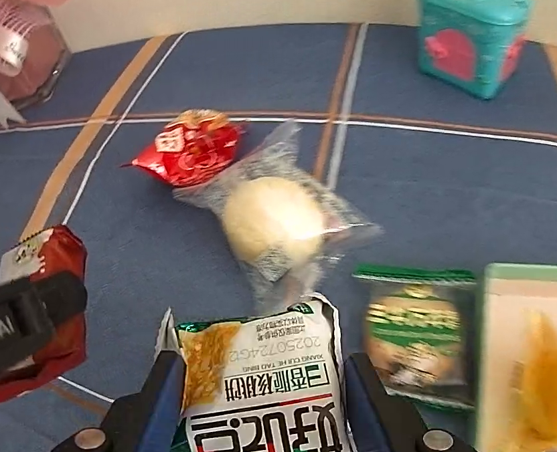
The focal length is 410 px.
[request] Report the depth value at the spot at pixel (375, 391).
[reply] 3.6 in
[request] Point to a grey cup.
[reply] I'd need a view that shows the grey cup, and this one doesn't.
[request] Where in the image do you see a green-and-white snack packet, and how far from the camera (in inches)?
[reply] (270, 423), 4.0 in
[request] Give me the range from the camera to the red packet seen at (44, 260).
[reply] 5.9 in
[request] At what distance from the camera does the teal tin appear?
[reply] 10.1 in
